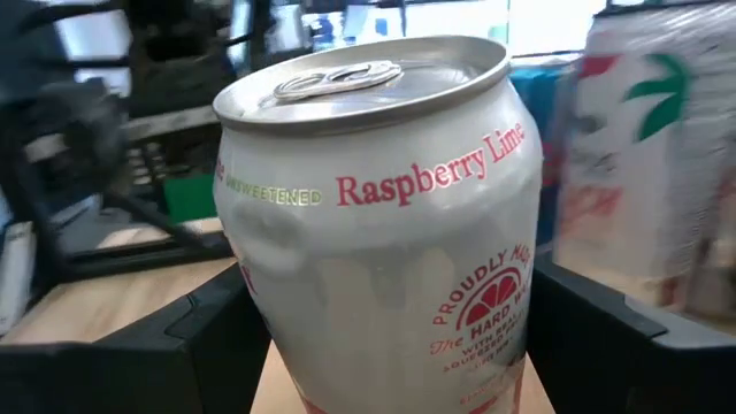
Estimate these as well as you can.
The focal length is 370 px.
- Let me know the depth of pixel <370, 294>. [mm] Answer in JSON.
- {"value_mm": 58}
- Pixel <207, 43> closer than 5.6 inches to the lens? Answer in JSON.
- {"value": false}
